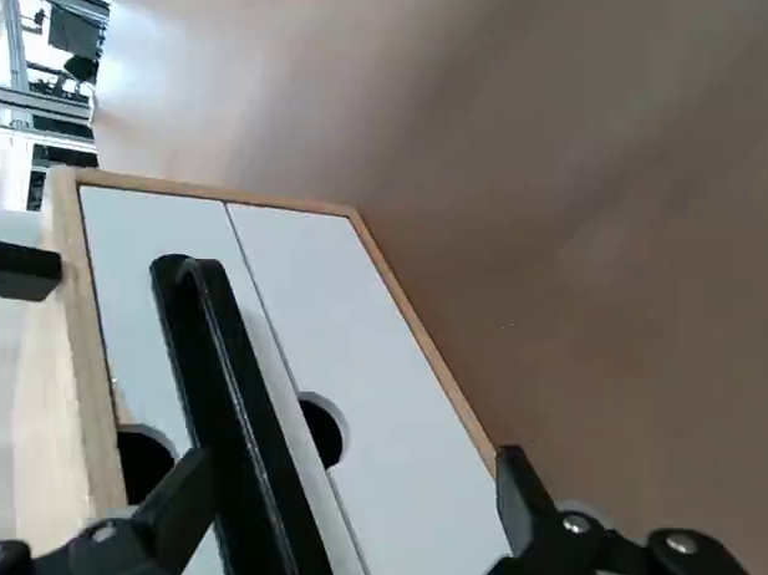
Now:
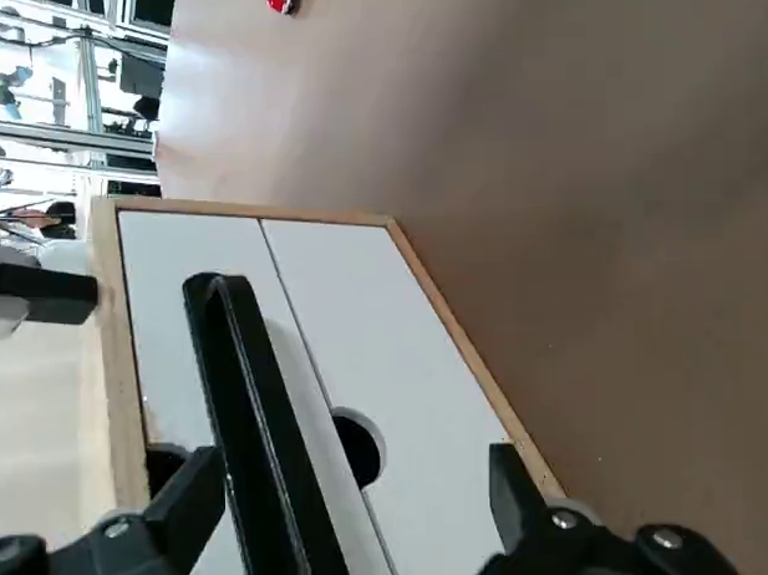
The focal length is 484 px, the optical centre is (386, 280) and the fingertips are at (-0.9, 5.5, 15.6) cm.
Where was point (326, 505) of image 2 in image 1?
[304, 489]
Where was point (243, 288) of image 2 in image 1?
[217, 272]
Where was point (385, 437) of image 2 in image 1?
[349, 424]
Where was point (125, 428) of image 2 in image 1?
[95, 412]
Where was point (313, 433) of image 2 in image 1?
[285, 417]
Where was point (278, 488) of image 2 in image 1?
[255, 468]
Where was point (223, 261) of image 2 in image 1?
[188, 244]
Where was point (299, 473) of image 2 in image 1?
[275, 455]
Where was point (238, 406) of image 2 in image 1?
[210, 389]
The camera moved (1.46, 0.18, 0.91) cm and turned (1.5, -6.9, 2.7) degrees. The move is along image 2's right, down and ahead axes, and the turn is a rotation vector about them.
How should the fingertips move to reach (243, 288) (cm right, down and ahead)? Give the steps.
Match in image 1: (217, 272)
Lens distortion: small
Without the rotation = (217, 272) rotated by (-1.5, 6.9, -2.7) degrees = (280, 291)
Parallax in x = 280 - 243 = 37 px
Pixels from centre = 280 - 386 = -106 px
Depth = (focal length * move right - pixels from centre * move ahead) / parallax = (484 * 1.46 - (-106) * 0.91) / 37 = (706.64 - (-96.46)) / 37 = 803.1 / 37 = 21.7 cm
Right of the camera = (x - centre x) * depth / focal length = (243 - 386) * 21.7 / 484 = -6.4 cm
Down from the camera = (y - centre y) * depth / focal length = (288 - 280) * 21.7 / 484 = 0.4 cm
Offset = (right, down, depth) - fingertips = (-6.4, 0.4, 21.7) - (-0.9, 5.5, 15.6) = (-5.5, -5.1, 6.1) cm
If I closed now, would that point be between the fingertips? no
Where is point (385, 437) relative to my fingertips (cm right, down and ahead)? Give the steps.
Match in image 1: (349, 424)
Lens distortion: small
Without the rotation = (349, 424) rotated by (-1.5, 6.9, -2.7) degrees = (414, 438)
Parallax in x = 414 - 385 = 29 px
Pixels from centre = 414 - 386 = 28 px
Depth = (focal length * move right - pixels from centre * move ahead) / parallax = (484 * 1.46 - 28 * 0.91) / 29 = (706.64 - 25.48) / 29 = 681.16 / 29 = 23.5 cm
Right of the camera = (x - centre x) * depth / focal length = (385 - 386) * 23.5 / 484 = 0.0 cm
Down from the camera = (y - centre y) * depth / focal length = (437 - 280) * 23.5 / 484 = 7.6 cm
Offset = (right, down, depth) - fingertips = (0.0, 7.6, 23.5) - (-0.9, 5.5, 15.6) = (0.9, 2.1, 7.9) cm
If I closed now, would that point be between the fingertips? no
